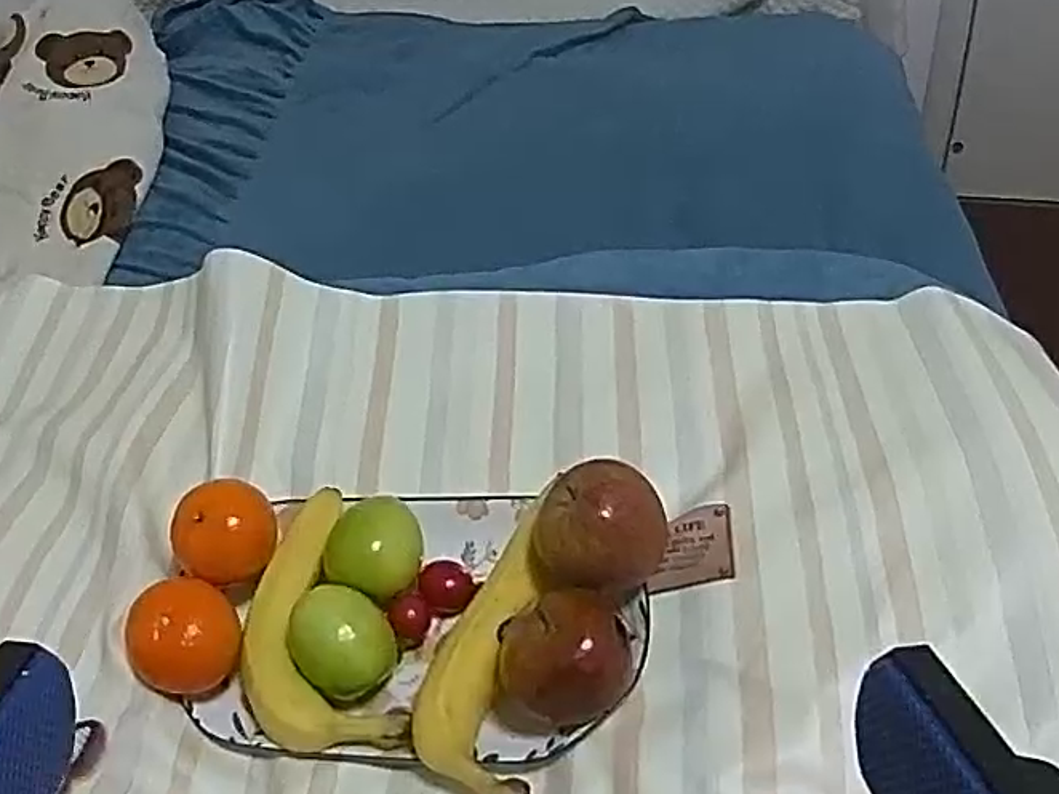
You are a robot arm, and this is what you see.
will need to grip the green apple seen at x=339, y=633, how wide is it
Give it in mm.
62 millimeters
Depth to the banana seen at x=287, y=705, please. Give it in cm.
49.5 centimeters
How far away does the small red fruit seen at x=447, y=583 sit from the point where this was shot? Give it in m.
0.544 meters
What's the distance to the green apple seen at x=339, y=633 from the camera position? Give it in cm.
50.5 centimeters
